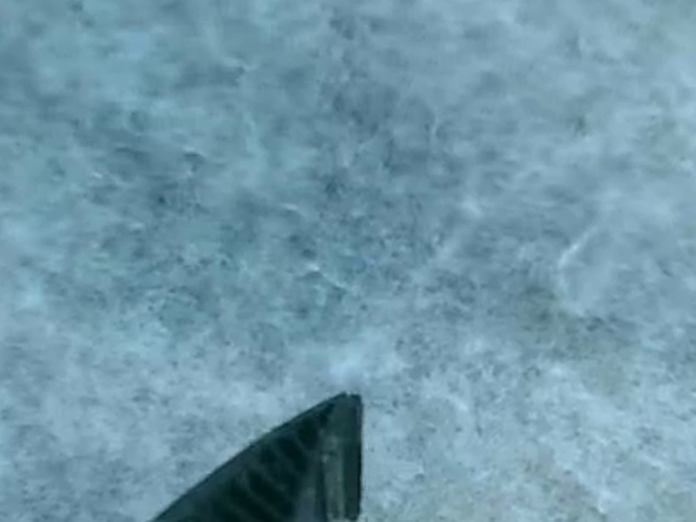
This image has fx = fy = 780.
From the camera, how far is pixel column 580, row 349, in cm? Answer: 12.2 centimeters
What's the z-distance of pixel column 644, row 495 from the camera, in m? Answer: 0.127 meters
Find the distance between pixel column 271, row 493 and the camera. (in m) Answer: 0.099 meters
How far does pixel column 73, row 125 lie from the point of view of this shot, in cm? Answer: 12.0 centimeters
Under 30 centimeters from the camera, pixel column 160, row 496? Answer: Yes
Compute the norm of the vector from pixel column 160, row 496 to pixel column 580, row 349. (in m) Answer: 0.072 meters
